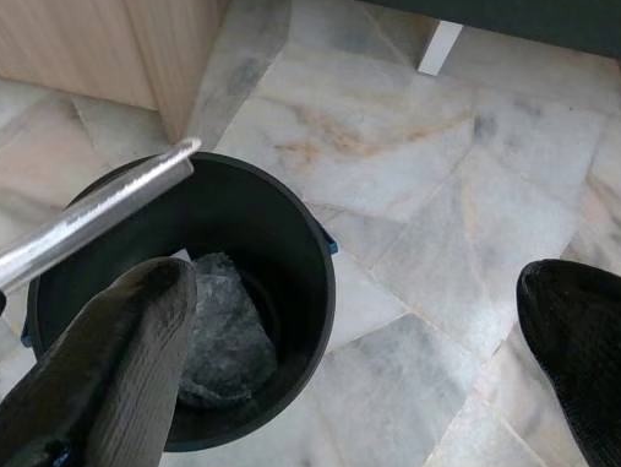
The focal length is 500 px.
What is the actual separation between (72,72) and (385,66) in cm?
52.2

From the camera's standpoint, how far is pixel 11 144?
2.594 ft

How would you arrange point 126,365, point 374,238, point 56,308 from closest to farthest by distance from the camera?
1. point 126,365
2. point 56,308
3. point 374,238

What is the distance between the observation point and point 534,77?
922 mm

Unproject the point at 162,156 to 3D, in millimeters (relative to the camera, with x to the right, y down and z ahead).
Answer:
(-71, -37, 233)

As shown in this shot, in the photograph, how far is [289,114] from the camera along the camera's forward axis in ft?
2.774

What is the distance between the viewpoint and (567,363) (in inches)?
3.40

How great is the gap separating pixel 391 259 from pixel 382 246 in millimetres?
24

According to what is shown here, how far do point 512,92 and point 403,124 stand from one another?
0.712 feet

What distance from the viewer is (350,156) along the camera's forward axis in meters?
0.834

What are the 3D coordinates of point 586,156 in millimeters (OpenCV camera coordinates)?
(478, -134, 883)

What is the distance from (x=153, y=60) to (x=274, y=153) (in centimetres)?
26.5

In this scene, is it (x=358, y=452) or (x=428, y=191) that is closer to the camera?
(x=358, y=452)

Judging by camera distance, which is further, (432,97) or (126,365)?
(432,97)

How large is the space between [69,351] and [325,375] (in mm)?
676

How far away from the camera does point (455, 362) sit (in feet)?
2.429

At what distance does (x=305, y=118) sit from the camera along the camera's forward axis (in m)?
0.846

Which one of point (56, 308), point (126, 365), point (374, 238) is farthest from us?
point (374, 238)

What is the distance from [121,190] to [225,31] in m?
0.749

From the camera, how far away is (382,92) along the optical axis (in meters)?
0.880

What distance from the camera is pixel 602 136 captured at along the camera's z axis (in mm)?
899

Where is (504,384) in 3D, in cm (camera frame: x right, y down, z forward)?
(28.3, 22.2, 73.8)
